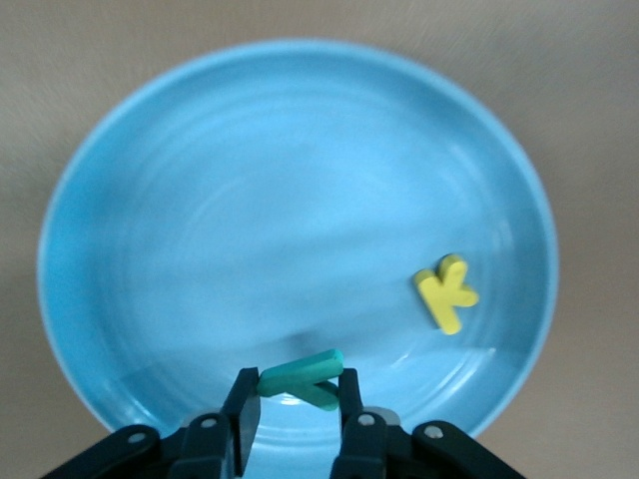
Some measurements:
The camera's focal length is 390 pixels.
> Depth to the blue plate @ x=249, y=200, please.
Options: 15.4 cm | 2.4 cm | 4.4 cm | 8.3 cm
15.4 cm
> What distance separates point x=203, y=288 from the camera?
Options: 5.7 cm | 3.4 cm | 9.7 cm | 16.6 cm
16.6 cm
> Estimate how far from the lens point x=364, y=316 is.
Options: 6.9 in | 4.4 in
6.9 in
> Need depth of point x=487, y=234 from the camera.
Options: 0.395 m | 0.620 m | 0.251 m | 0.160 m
0.160 m
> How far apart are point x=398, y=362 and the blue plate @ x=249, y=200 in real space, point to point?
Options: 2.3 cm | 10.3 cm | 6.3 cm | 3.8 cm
10.3 cm
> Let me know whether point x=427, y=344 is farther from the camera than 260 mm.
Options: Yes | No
No
